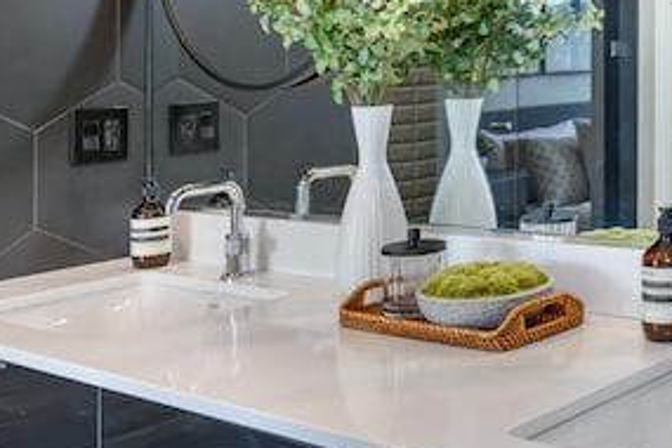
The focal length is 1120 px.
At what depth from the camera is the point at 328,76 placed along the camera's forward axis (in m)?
2.05

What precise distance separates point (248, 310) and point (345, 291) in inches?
6.2

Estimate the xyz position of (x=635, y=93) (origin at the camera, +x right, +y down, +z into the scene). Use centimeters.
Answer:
(43, -19, 156)

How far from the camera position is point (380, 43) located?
1.64 meters

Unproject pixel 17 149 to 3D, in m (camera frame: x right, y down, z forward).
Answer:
(-0.58, -0.14, 2.15)

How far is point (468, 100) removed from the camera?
1789mm

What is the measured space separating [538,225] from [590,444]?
1.91 feet

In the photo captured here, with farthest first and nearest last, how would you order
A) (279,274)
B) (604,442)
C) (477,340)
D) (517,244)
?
(279,274), (517,244), (477,340), (604,442)

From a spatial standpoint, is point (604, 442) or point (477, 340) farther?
point (477, 340)

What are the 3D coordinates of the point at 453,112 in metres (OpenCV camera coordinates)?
(0.19, -0.18, 1.81)

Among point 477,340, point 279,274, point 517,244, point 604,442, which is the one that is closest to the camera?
point 604,442

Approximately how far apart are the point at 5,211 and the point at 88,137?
8.3 inches

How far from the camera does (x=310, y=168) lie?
2063mm

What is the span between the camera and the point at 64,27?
7.21ft

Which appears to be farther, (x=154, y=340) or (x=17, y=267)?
(x=17, y=267)

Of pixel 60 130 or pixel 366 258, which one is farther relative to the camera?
pixel 60 130

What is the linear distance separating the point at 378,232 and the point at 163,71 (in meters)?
0.76

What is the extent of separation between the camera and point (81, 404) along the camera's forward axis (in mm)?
1507

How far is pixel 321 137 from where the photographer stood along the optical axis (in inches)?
81.1

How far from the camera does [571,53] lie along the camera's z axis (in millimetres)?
1648

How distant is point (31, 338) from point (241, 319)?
0.29 metres

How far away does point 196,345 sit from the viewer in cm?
155

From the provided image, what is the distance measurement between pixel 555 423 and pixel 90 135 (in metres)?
1.34
